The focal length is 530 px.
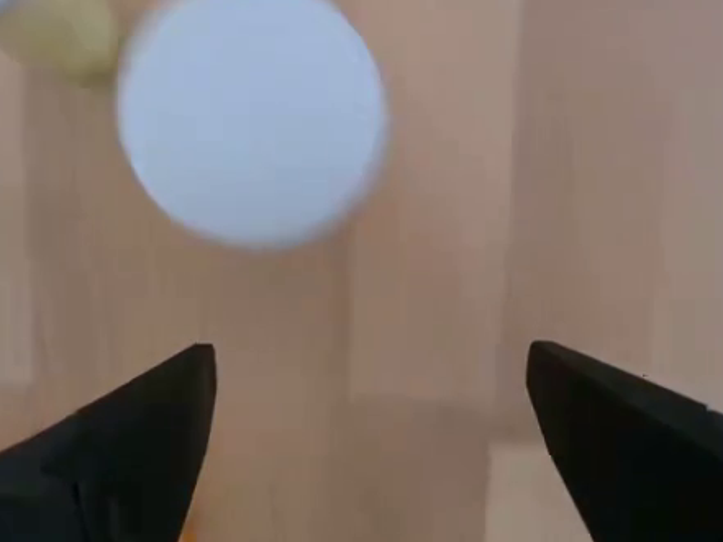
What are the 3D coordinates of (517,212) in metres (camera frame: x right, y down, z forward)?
(0.047, -0.018, 0.163)

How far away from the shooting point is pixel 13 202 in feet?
0.486

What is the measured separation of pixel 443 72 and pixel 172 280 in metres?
0.101

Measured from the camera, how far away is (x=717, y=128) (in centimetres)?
16.5

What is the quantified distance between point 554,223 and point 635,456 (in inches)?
3.88

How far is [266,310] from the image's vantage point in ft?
0.522

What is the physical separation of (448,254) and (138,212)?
93mm

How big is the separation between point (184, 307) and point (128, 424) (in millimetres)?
93

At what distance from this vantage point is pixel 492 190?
0.161 meters

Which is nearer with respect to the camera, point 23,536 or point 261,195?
point 23,536

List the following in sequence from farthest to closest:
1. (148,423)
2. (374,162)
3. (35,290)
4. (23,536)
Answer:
(35,290), (374,162), (148,423), (23,536)

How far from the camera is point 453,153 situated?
15.8 centimetres

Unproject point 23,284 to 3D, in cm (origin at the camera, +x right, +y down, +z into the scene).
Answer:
(-10.2, 0.4, 15.1)

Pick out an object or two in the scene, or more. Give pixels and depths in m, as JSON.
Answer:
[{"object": "white cap", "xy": [250, 135], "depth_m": 0.088}]

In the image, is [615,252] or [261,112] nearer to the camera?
[261,112]

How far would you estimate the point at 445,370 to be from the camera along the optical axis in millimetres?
167

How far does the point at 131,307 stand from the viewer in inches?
6.11

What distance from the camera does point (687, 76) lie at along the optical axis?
162 millimetres
